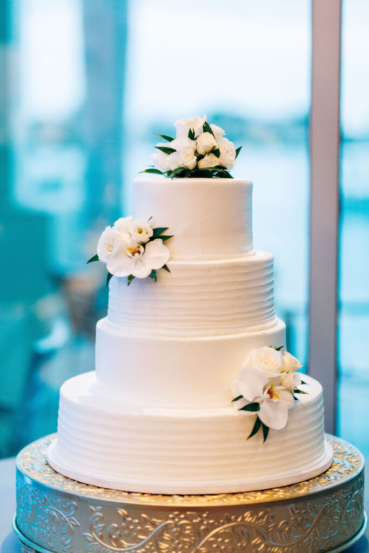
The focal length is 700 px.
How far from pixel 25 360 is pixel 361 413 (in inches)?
83.1

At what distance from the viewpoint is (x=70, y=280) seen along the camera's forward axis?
14.2ft

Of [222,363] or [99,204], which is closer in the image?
[222,363]

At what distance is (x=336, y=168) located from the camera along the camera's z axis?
4.10m

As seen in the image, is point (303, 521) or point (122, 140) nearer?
point (303, 521)

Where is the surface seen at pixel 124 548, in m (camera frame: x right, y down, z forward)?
(-0.18, 0.84, 2.16)

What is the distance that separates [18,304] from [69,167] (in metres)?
0.89

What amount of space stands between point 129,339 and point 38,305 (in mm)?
2057

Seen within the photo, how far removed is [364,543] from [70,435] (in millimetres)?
1160

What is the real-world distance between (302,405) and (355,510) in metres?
0.42

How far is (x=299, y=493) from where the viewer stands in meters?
2.22

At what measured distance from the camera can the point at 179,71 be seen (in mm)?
4230

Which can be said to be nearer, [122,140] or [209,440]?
[209,440]

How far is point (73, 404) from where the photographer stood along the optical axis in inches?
96.0

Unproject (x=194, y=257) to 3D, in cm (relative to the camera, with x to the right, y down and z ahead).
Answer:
(3, -6, 240)

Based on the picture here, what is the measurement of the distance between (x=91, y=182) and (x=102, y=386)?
2.02 m

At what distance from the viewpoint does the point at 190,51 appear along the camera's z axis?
13.9 ft

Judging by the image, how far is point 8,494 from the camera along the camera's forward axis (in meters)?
3.17

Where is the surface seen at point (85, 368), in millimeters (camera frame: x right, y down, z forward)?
(-624, 581, 4418)

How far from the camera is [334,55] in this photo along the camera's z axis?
159 inches

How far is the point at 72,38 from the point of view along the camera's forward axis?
4199 millimetres
